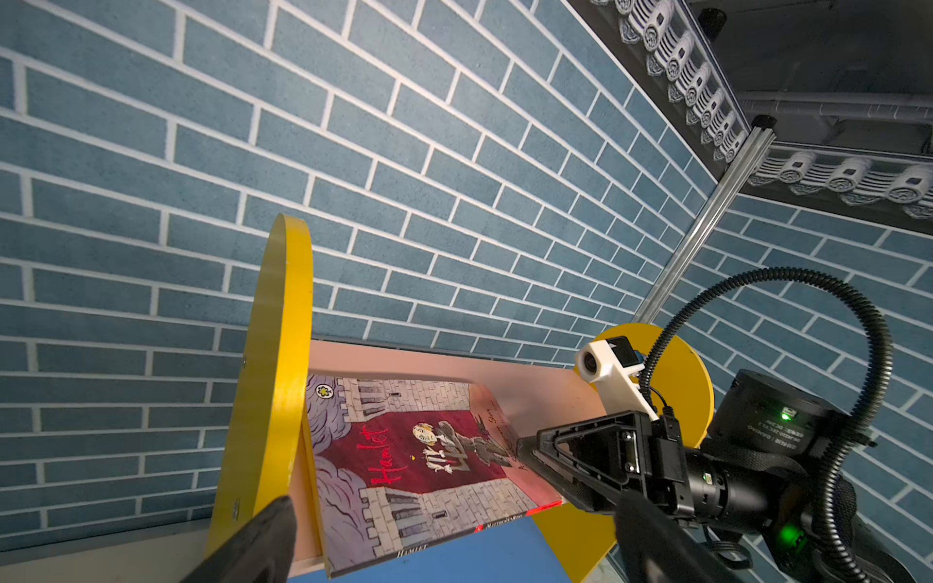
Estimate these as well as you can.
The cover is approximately 12.6 cm in width.
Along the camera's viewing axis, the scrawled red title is 23.6 cm out.
